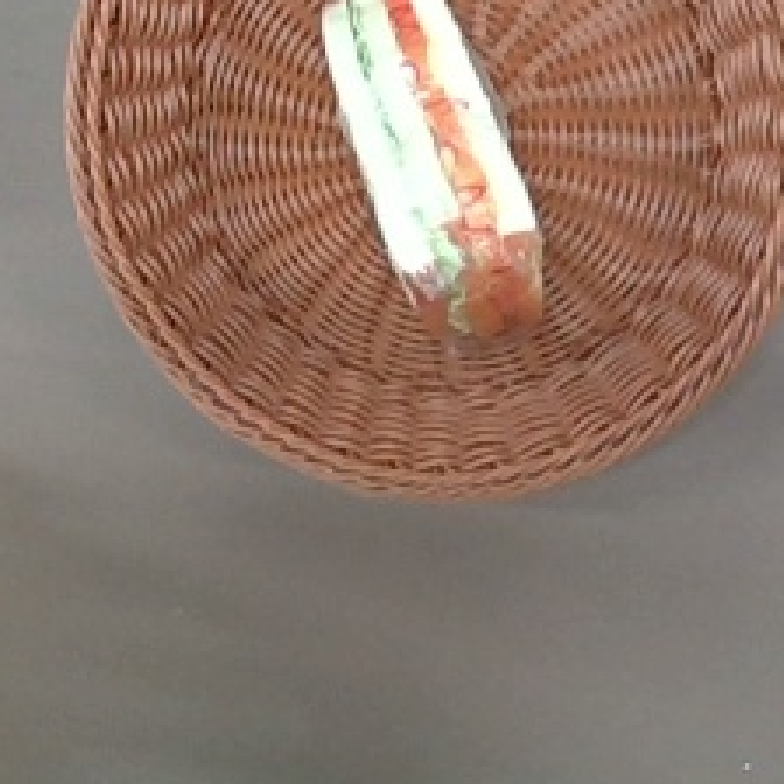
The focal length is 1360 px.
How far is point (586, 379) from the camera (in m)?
0.558
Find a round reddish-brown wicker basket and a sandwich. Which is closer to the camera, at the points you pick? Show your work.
Round reddish-brown wicker basket: at (180, 232), depth: about 56.2 cm
Sandwich: at (432, 152), depth: about 46.7 cm
Depths: 46.7 < 56.2
Answer: sandwich
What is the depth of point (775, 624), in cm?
60.5
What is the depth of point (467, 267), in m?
0.453
